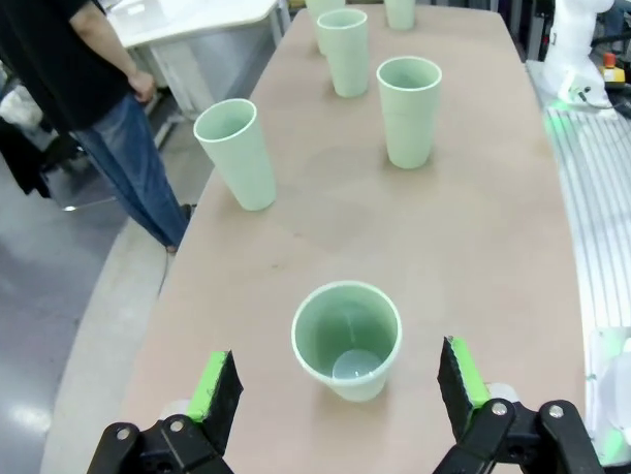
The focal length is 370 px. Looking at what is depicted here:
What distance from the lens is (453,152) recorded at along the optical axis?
592 mm

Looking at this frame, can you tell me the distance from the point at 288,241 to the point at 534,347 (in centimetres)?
37.0

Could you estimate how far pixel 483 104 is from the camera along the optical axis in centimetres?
65.1

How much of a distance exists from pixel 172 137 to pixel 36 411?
1924 mm

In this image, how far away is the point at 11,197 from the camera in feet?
8.097

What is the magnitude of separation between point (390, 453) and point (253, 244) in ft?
1.148

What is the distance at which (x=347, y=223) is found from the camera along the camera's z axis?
547 millimetres

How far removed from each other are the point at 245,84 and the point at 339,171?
239.4 centimetres

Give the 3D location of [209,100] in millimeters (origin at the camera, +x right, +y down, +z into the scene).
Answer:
(-717, -927, 2350)

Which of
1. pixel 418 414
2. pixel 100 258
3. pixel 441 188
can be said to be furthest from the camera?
pixel 100 258

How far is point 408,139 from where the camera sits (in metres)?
0.530

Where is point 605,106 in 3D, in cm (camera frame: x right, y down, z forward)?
(80.2, -37.4, 77.0)

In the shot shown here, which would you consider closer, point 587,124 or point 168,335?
point 168,335

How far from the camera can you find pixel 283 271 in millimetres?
519

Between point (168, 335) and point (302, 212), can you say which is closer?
point (168, 335)

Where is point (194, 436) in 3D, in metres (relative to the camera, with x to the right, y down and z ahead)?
(-0.033, 0.053, 0.087)

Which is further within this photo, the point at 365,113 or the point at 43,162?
the point at 43,162

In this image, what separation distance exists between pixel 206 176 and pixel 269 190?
65.25 inches

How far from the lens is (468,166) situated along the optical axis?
22.45 inches

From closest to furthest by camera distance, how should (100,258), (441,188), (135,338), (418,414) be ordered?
(418,414)
(441,188)
(135,338)
(100,258)

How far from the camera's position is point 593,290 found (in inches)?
21.50

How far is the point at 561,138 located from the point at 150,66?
2626 millimetres

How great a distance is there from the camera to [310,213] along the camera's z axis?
56.9 cm
